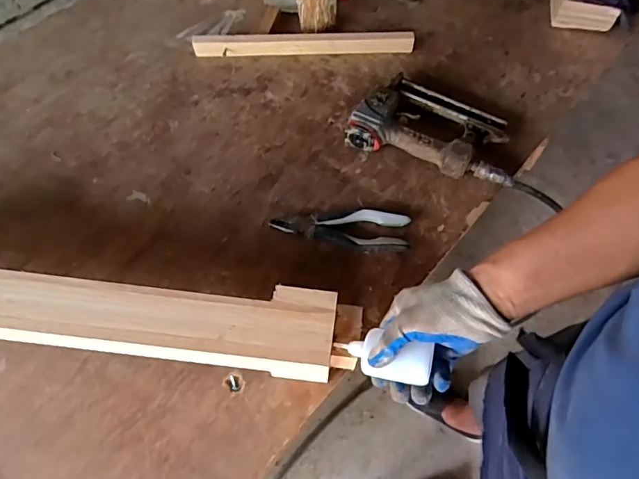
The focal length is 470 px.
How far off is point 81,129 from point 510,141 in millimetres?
677

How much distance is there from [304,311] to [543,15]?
72.2 centimetres

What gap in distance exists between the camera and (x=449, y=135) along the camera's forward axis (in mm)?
724

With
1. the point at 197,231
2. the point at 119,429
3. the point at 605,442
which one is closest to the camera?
the point at 605,442

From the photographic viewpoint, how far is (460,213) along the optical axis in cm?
68.5

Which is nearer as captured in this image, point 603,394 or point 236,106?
point 603,394

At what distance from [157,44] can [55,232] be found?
1.223ft

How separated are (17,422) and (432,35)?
33.17 inches

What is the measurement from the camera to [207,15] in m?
0.856

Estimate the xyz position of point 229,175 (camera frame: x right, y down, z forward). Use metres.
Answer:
(-0.136, -0.099, 0.723)

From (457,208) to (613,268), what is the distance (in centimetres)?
30.7

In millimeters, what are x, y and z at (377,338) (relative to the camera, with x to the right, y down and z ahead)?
(62, 105, 494)

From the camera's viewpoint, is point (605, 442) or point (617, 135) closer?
point (605, 442)

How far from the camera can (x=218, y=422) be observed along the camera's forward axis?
22.32 inches

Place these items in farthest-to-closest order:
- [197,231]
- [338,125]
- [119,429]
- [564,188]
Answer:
[564,188] → [338,125] → [197,231] → [119,429]

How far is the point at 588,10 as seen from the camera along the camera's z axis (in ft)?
2.485

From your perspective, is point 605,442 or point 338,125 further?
point 338,125

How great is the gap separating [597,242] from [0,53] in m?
0.923

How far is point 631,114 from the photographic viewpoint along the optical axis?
151.9 cm

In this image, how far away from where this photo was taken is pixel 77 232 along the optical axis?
0.676m

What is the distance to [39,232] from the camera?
0.681 m

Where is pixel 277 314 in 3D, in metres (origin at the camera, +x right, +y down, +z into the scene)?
(-0.045, 0.083, 0.522)

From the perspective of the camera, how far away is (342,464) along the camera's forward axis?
47.41 inches
